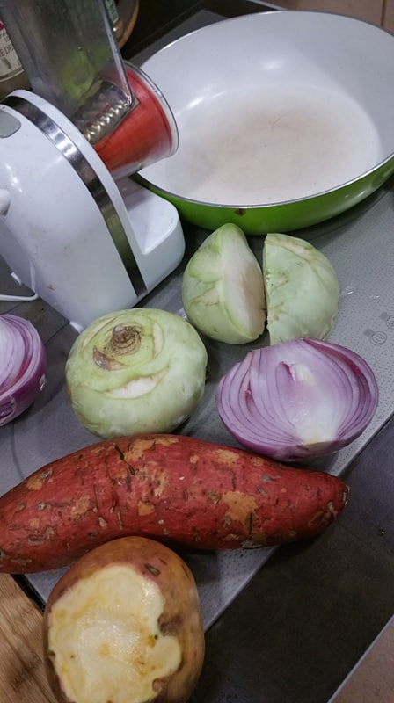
What would you say the width of the red onion half at x=297, y=398 is? Measure in cm.
~9.0 cm
What would you say the width of the green vegetable at x=135, y=373 is? Measure in cm.
~8.4 cm
